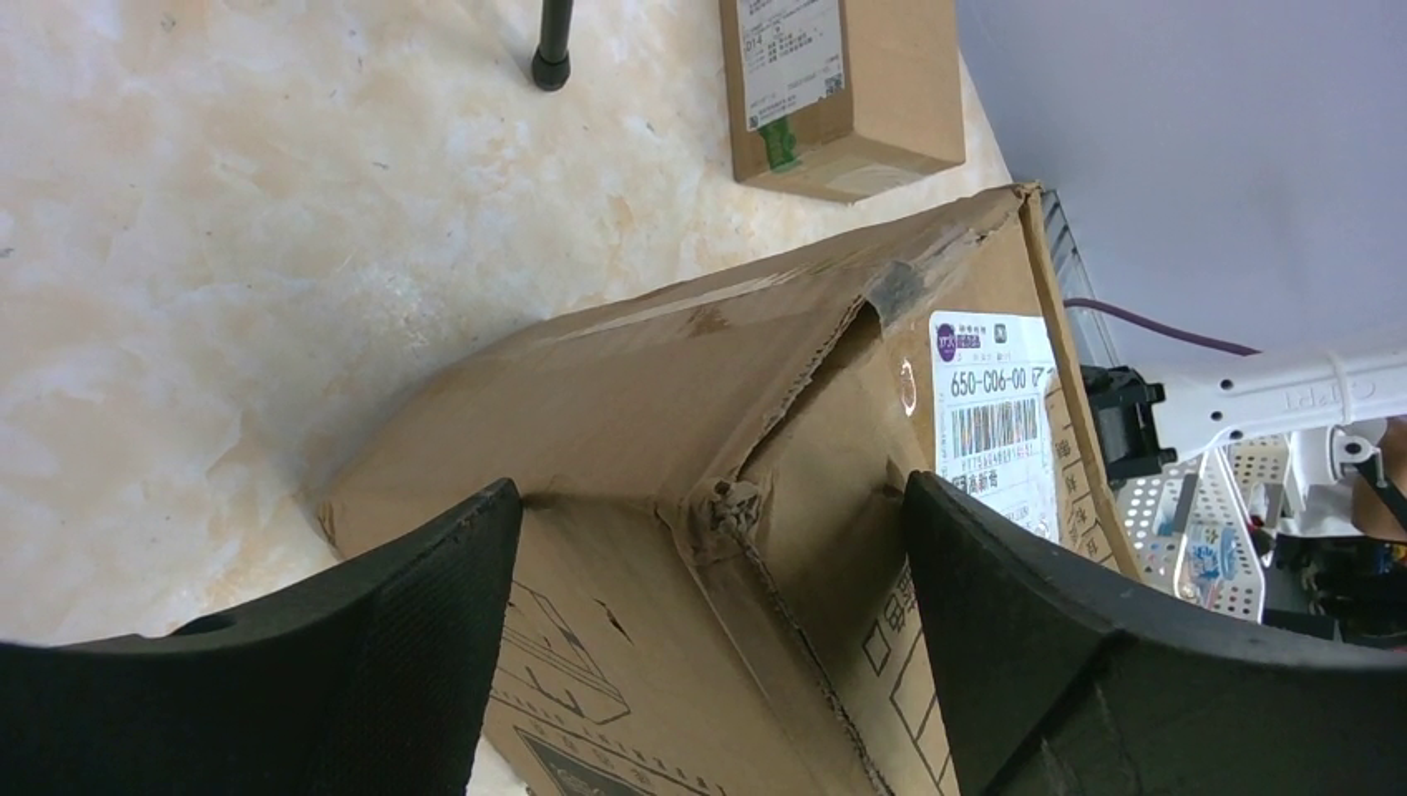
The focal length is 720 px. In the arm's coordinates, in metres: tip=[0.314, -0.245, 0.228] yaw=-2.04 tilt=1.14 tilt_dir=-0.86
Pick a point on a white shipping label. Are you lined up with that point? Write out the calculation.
White shipping label: pixel (808, 83)
Spot straight below the gripper: (715, 491)
Error right in the picture ≈ 0.183 m
Error up in the picture ≈ 0.229 m
Picture right, in the arm's axes = (cos(yaw), sin(yaw)) = (cos(-2.04), sin(-2.04)) = (-0.452, -0.892)
Picture up, in the arm's axes = (-sin(yaw), cos(yaw)) = (0.892, -0.452)
Move = error right × picture right + error up × picture up = 0.183 × (-0.452, -0.892) + 0.229 × (0.892, -0.452) = (0.122, -0.267) m
Target = tip + move = (0.314, -0.245) + (0.122, -0.267) = (0.436, -0.512) m
Distance to move = √(0.122² + (-0.267)²) = 0.294 m
Lined up (within 0.02 m)? 0.294 ≥ 0.02, so no
